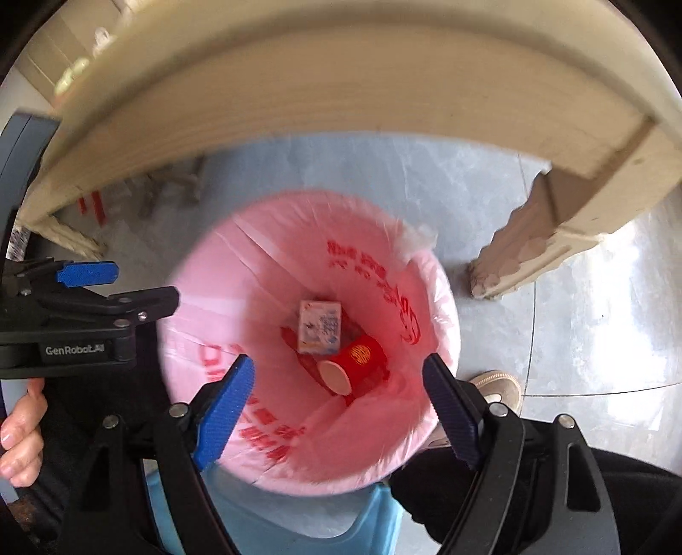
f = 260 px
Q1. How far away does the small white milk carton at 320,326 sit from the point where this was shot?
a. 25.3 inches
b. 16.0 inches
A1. b.

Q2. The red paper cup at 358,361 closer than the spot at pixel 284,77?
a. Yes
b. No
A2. b.

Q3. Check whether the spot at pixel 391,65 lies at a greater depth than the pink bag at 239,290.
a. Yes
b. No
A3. b.

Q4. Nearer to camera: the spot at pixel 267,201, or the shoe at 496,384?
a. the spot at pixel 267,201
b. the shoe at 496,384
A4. a.

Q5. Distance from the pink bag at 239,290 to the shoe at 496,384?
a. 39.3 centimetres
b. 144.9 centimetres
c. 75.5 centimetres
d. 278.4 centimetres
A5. a.

